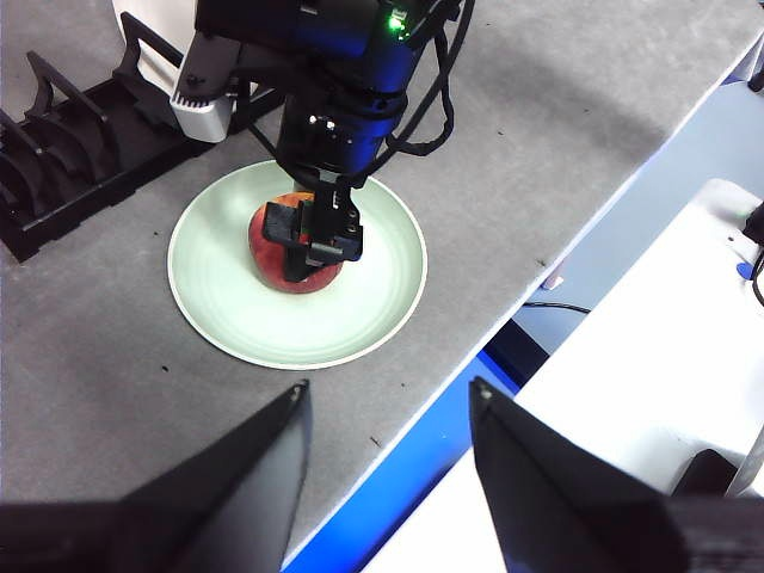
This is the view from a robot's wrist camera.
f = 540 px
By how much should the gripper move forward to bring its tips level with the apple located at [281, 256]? 10.2 inches.
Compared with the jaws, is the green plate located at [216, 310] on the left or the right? Left.
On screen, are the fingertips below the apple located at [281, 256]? Yes.
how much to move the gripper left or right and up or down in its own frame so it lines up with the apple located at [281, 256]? 3.1 inches to the left, 1.7 inches down.
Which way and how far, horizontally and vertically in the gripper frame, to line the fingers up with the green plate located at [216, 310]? 5.2 inches to the left, 3.5 inches down.
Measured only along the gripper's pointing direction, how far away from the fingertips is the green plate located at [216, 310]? 10.3 inches.
